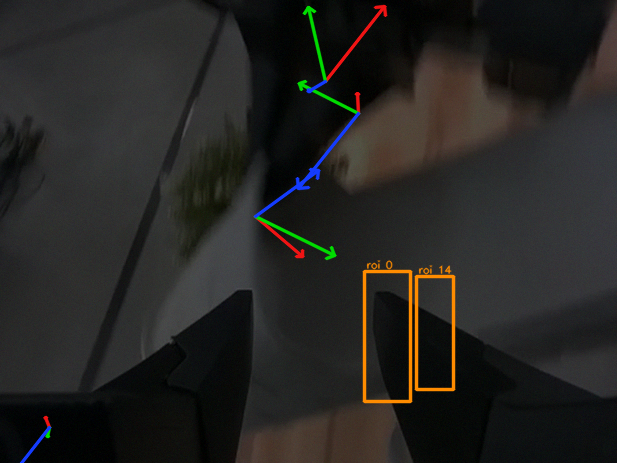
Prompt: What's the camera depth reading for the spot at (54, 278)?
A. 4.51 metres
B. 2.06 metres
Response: B

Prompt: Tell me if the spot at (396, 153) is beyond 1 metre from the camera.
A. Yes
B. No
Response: B

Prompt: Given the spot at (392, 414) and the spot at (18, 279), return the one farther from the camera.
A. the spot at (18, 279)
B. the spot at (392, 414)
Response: A

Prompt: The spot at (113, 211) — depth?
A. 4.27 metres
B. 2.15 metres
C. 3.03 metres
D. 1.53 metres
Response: B

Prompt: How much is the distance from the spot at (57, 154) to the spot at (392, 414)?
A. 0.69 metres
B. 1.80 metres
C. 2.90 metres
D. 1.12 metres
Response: C

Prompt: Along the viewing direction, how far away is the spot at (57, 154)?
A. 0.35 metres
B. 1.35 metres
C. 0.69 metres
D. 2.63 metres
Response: D

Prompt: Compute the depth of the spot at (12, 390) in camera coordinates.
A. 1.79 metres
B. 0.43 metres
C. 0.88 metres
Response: A

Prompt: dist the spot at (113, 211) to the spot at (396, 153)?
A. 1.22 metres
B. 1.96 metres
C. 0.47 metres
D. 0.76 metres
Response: B

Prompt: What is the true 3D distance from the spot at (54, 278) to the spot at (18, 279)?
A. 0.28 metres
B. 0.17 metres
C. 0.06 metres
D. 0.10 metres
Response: A

